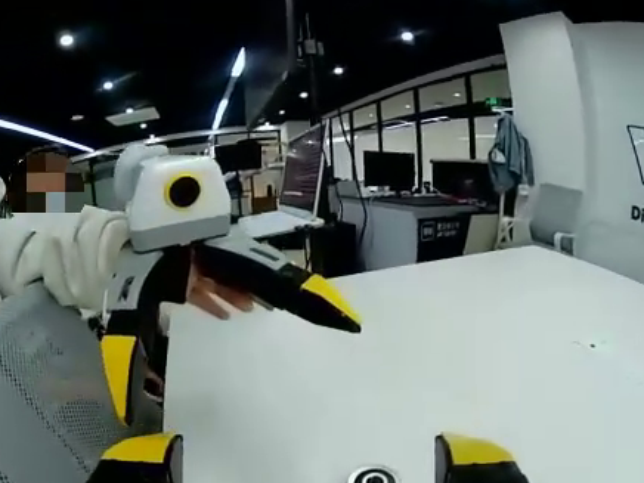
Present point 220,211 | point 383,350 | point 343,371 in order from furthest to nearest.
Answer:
point 383,350
point 343,371
point 220,211

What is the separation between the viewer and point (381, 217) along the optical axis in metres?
2.349

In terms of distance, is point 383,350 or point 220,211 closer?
point 220,211

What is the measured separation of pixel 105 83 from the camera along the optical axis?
302.0cm

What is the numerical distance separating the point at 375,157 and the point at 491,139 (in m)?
1.506

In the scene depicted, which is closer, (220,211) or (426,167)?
(220,211)

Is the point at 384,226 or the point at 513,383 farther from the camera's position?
the point at 384,226

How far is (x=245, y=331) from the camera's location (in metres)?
0.453

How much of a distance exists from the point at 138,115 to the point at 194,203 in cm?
529.7

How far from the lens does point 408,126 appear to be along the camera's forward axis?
163.09 inches

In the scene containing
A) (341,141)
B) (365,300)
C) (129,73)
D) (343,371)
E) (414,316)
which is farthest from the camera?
(341,141)

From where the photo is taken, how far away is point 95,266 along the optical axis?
0.239 m

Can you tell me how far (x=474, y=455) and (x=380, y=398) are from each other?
0.682ft

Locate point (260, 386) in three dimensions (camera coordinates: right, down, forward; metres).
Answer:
(-0.069, 0.163, 0.323)

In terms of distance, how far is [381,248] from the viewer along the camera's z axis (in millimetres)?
2390

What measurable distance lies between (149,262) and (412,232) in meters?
2.041

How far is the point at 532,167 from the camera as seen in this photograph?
77.36 inches

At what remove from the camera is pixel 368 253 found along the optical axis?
2.542 metres

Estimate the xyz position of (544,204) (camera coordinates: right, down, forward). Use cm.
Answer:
(165.7, -34.7, 191.1)

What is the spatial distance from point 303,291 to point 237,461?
16.5cm

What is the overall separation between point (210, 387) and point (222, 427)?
7.2 cm

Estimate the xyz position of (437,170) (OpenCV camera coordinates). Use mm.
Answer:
(1239, -790, 3161)

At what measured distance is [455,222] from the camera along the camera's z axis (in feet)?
7.071
